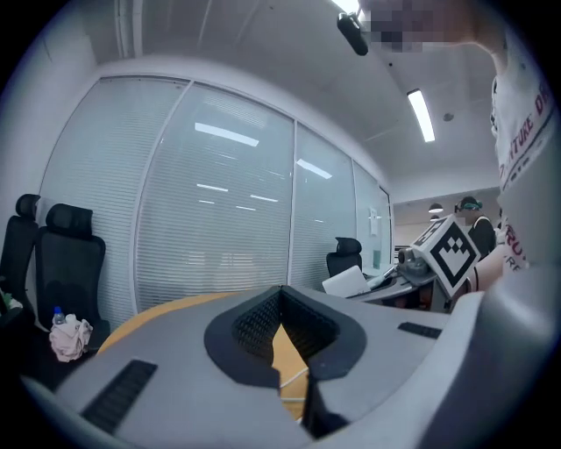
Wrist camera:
1. I'm trying to figure out if the surface at (x=334, y=311) or the surface at (x=185, y=174) is closer to the camera. Which?
A. the surface at (x=185, y=174) B. the surface at (x=334, y=311)
B.
2. Could you check if the surface at (x=351, y=197) is closer to the camera than 65 cm?
A. Yes B. No
B.
3. Let me know the depth of the surface at (x=236, y=112).
A. 41 cm B. 197 cm C. 90 cm
C.
4. The surface at (x=378, y=235) or the surface at (x=264, y=245), farther from camera?
A. the surface at (x=264, y=245) B. the surface at (x=378, y=235)
B.
5. What's the camera's distance to the surface at (x=184, y=143)?
A. 8 cm B. 70 cm C. 17 cm D. 34 cm
B.
6. How far from the surface at (x=351, y=197) is the surface at (x=236, y=112)?
A. 102 cm B. 162 cm
B.
7. Let me check the distance from the surface at (x=264, y=245) to the surface at (x=334, y=311).
A. 90 cm B. 149 cm C. 246 cm
A.
